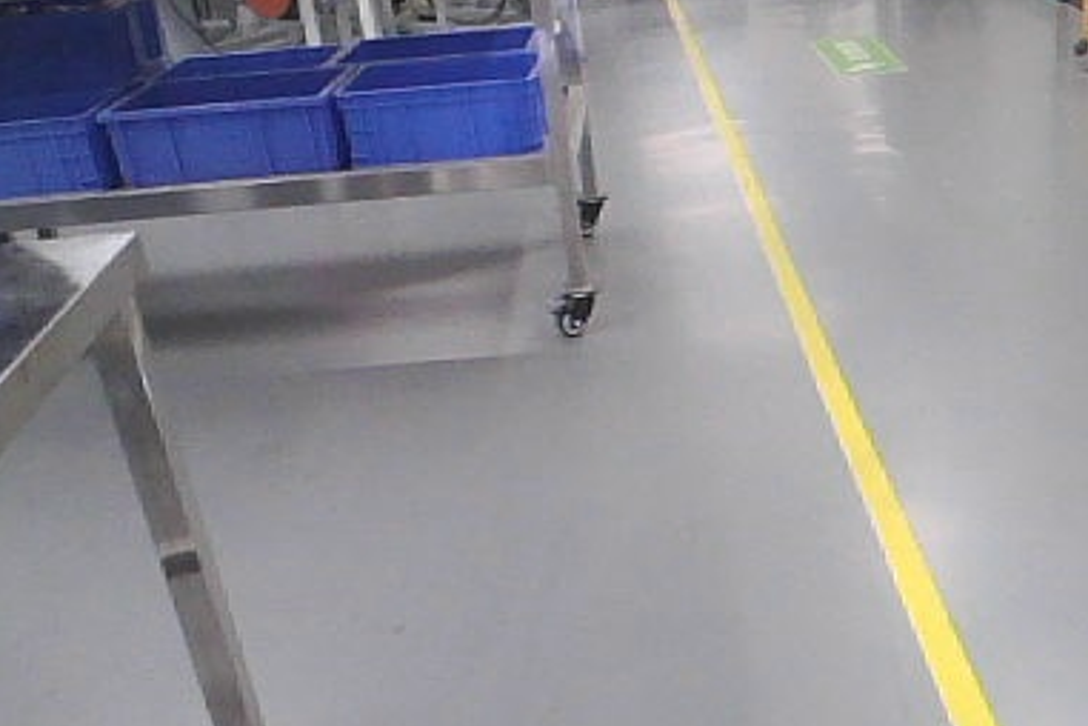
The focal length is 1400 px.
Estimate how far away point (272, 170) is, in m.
2.862
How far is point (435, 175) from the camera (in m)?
2.852
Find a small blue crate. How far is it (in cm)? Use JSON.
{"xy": [215, 124], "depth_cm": 282.2}
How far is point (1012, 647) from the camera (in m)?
1.852
